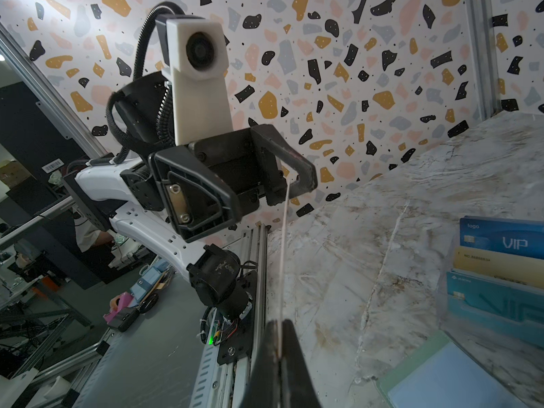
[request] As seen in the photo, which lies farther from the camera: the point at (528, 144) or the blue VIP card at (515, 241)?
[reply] The point at (528, 144), I'd say.
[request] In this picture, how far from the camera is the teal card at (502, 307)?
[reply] Looks like 0.241 meters.
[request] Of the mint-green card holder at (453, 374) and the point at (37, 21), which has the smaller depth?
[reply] Going with the mint-green card holder at (453, 374).
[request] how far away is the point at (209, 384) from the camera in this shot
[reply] Looks like 0.398 meters.
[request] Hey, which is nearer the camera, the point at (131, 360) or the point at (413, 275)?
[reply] The point at (413, 275) is the nearer one.
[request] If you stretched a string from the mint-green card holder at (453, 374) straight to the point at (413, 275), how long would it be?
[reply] Best guess: 0.137 meters.
